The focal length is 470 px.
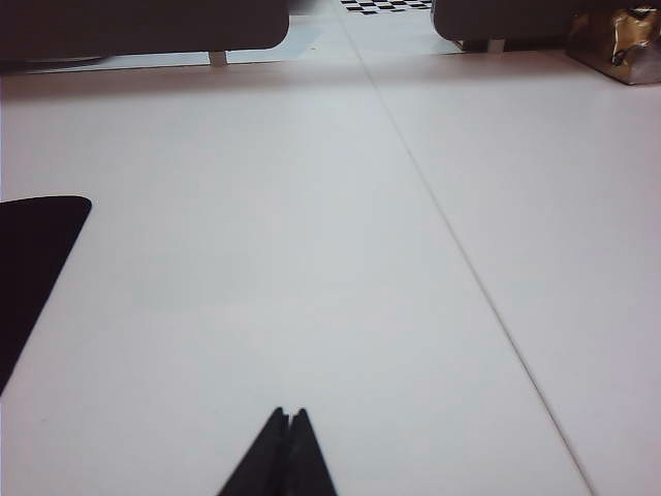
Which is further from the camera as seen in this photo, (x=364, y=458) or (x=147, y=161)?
(x=147, y=161)

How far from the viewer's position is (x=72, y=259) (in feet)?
1.066

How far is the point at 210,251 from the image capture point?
33.2 cm

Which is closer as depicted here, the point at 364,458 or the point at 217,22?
the point at 364,458

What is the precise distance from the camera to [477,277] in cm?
30.9

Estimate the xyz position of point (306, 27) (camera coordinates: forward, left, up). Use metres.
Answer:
(0.824, 0.053, 0.383)

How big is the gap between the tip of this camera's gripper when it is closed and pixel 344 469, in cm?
13.0

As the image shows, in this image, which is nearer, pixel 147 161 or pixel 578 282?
pixel 578 282

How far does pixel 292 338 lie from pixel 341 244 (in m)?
0.092

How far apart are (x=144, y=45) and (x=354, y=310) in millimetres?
524

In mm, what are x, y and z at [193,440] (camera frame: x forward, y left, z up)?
(220, 67, -91)

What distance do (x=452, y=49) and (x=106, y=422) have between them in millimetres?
685

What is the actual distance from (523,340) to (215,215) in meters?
0.237

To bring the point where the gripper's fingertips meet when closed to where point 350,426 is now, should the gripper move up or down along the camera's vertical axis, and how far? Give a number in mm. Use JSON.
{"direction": "down", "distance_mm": 49}

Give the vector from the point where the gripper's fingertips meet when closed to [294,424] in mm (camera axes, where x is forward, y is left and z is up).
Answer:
(124, 10, -46)

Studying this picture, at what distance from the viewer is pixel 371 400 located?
23.7 centimetres

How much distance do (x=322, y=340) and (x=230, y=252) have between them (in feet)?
0.342

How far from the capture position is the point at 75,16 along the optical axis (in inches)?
23.17

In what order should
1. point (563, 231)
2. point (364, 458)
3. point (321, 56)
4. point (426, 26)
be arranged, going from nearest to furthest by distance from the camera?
point (364, 458) → point (563, 231) → point (321, 56) → point (426, 26)

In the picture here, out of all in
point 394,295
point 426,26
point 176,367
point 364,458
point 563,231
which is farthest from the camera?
point 426,26

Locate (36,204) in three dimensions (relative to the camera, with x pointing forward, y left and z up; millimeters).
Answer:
(377, 239, 34)

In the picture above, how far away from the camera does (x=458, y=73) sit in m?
0.626

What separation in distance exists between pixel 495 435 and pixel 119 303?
227mm

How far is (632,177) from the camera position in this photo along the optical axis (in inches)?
16.15

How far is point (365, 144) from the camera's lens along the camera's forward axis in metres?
0.465

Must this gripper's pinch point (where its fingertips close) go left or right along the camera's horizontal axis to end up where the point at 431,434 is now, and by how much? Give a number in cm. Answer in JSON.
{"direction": "right", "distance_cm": 5.4}

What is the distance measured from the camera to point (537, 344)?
264 millimetres
